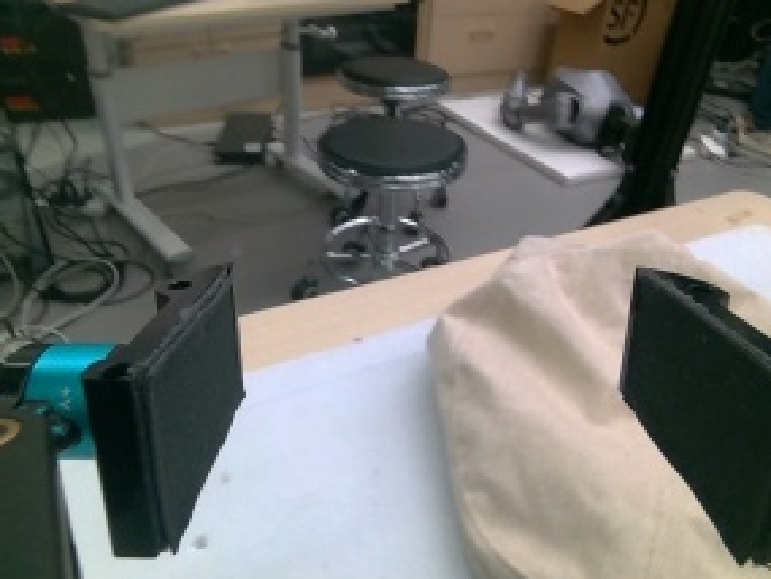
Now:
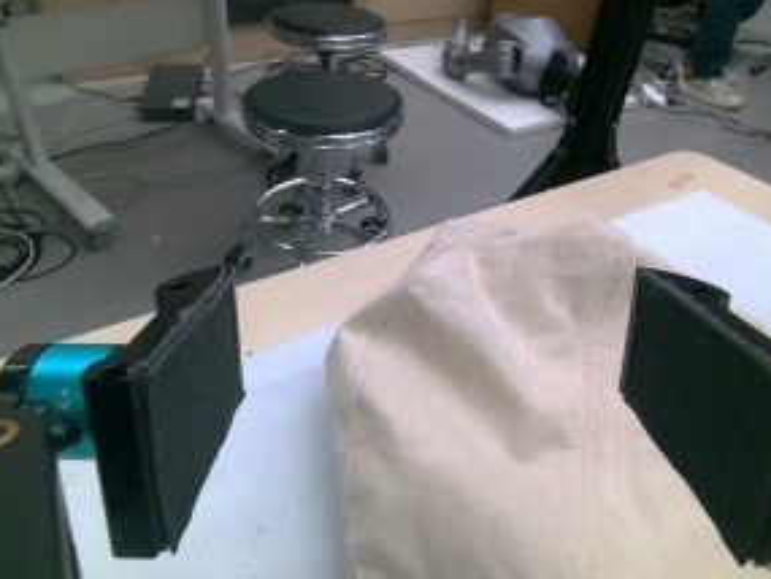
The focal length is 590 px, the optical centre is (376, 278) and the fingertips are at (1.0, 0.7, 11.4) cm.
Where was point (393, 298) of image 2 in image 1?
[487, 290]
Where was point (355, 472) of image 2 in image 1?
[461, 420]
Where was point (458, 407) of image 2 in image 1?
[543, 378]
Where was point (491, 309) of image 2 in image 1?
[568, 305]
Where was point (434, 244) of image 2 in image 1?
[515, 255]
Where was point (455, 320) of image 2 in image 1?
[540, 308]
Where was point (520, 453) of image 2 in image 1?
[596, 418]
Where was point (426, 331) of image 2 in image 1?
[515, 317]
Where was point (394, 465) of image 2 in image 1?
[495, 414]
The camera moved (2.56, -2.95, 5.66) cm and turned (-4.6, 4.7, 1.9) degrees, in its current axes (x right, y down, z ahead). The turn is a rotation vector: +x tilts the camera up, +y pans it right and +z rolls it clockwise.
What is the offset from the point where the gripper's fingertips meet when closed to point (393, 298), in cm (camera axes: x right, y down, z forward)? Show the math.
Match in image 1: (487, 290)
Lens distortion: small
Corrected for the turn = (487, 290) rotated by (4.6, -4.7, -1.9) degrees = (437, 240)
Disparity in y = 240 - 298 = -58 px
Pixels from centre = 240 - 278 = -38 px
Depth = (focal length × move down - pixels from centre × move ahead) / disparity = (590 × (-2.95) - (-38) × 5.66) / (-58) = (-1740.5 - (-215.08)) / (-58) = -1525.42 / (-58) = 26.3 cm
Right of the camera = (x - centre x) × depth / focal length = (393 - 376) × 26.3 / 590 = 0.8 cm
Down from the camera = (y - centre y) × depth / focal length = (298 - 278) × 26.3 / 590 = 0.9 cm
Offset = (right, down, depth) - fingertips = (0.8, 0.9, 26.3) - (1.0, 0.7, 11.4) = (-0.2, 0.2, 14.9) cm
Between the fingers? no
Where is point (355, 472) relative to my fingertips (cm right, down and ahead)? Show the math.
Match in image 1: (461, 420)
Lens distortion: small
Corrected for the turn = (461, 420) rotated by (4.6, -4.7, -1.9) degrees = (415, 368)
Disparity in y = 368 - 472 = -104 px
Pixels from centre = 368 - 278 = 90 px
Depth = (focal length × move down - pixels from centre × move ahead) / disparity = (590 × (-2.95) - 90 × 5.66) / (-104) = (-1740.5 - 509.4) / (-104) = -2249.9 / (-104) = 21.6 cm
Right of the camera = (x - centre x) × depth / focal length = (355 - 376) × 21.6 / 590 = -0.8 cm
Down from the camera = (y - centre y) × depth / focal length = (472 - 278) × 21.6 / 590 = 7.1 cm
Offset = (right, down, depth) - fingertips = (-0.8, 7.1, 21.6) - (1.0, 0.7, 11.4) = (-1.8, 6.4, 10.2) cm
Between the fingers? no
